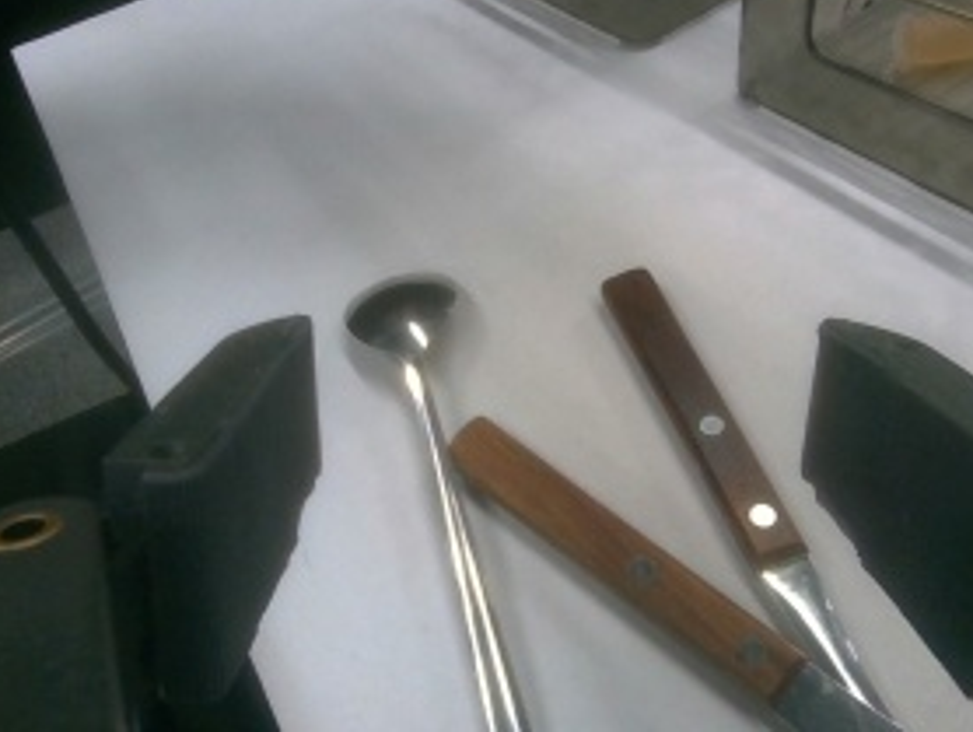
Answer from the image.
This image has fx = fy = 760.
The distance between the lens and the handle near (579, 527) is 18 cm.
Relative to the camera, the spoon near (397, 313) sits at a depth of 25 cm.
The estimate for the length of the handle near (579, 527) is 9 cm.
